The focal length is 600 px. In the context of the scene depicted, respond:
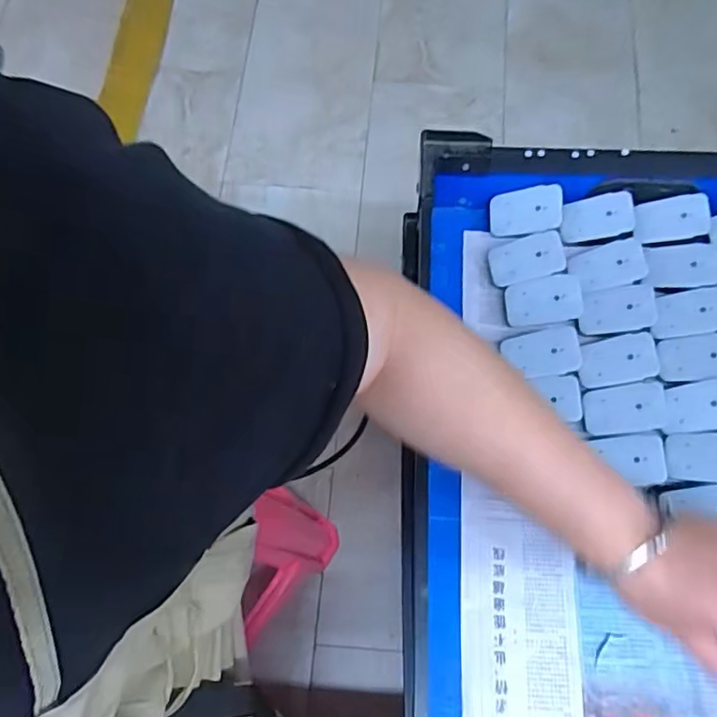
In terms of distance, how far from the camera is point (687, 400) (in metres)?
0.53

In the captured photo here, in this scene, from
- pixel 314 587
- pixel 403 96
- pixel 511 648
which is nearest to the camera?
pixel 511 648

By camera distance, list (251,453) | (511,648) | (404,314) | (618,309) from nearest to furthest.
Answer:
(251,453)
(404,314)
(511,648)
(618,309)

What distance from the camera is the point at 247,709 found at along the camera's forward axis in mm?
437

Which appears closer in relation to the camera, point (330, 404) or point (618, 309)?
point (330, 404)

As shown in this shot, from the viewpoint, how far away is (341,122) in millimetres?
1394

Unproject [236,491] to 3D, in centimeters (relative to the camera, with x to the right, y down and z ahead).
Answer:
(-5.3, 5.8, 25.7)

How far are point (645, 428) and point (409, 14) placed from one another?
1.27m

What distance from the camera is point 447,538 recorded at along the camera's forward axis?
50.9cm

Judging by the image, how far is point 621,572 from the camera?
32.5 centimetres

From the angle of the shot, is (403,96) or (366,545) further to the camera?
(403,96)

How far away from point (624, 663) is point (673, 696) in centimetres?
4.4

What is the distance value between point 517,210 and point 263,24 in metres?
1.12

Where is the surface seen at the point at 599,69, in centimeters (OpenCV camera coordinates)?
(49.0, -57.9, 127.5)

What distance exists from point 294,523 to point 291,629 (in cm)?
29.8

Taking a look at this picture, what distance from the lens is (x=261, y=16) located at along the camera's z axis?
1475 mm

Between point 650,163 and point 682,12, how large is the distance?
3.734 feet

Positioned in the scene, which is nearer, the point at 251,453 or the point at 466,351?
the point at 251,453

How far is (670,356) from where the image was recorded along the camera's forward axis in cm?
54.5

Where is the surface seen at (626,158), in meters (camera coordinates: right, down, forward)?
(0.249, -0.183, 0.572)

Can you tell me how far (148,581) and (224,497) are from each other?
0.148ft

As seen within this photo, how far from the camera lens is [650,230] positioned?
1.949 feet

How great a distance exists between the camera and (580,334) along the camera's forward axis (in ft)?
1.84
